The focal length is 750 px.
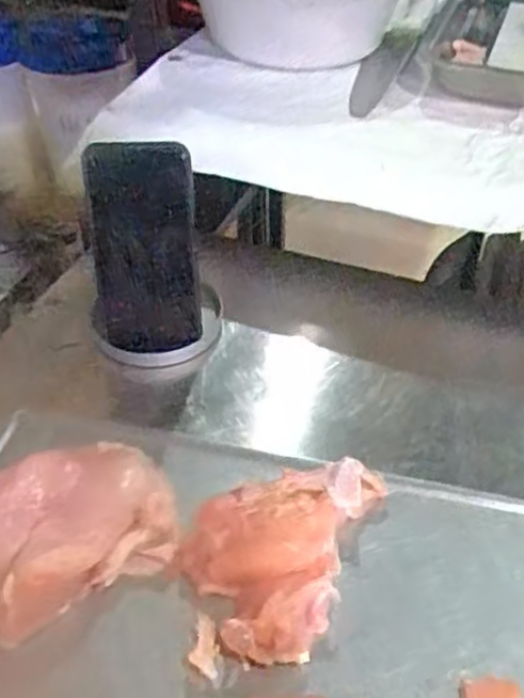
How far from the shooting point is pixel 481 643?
0.446m

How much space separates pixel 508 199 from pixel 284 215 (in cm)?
19.6

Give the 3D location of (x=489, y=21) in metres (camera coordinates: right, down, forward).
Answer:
(0.312, -0.449, 0.995)

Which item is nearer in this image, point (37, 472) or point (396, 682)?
point (396, 682)

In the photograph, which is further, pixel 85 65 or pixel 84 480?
pixel 85 65

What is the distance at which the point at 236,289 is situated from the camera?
0.686m

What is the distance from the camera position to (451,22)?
955mm

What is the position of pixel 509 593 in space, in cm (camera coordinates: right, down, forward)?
(15.7, 15.5, 46.7)

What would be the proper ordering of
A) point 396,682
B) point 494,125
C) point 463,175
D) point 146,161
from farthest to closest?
point 494,125 → point 463,175 → point 146,161 → point 396,682

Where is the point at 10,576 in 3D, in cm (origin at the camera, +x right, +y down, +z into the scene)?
(-14.3, 13.0, 43.8)

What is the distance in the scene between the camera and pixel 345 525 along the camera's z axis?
0.497 m

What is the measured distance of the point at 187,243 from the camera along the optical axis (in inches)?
25.53

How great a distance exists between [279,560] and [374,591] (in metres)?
0.067

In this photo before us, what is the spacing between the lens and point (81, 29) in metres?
1.098

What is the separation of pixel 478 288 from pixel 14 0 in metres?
0.840

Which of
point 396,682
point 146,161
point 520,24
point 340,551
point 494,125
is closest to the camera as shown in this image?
point 396,682

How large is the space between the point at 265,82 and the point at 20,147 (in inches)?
22.33

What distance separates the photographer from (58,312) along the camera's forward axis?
2.305ft

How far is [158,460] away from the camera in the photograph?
0.553 m

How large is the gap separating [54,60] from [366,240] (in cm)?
85.3

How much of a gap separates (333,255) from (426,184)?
105 mm

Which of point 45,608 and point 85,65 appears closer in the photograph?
point 45,608

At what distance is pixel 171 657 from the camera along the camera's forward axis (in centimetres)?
44.1
